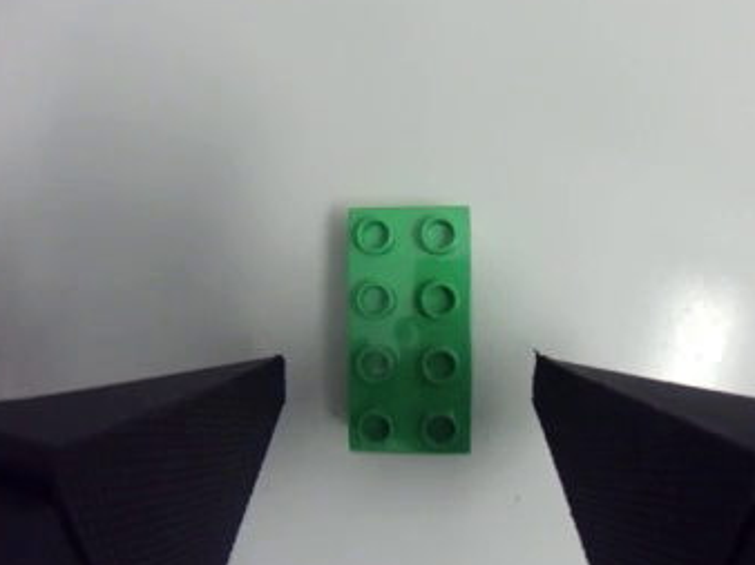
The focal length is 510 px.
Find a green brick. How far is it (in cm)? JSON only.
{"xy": [407, 242], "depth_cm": 12.8}
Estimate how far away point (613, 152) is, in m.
0.147
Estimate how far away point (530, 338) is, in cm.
14.2
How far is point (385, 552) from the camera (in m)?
0.136
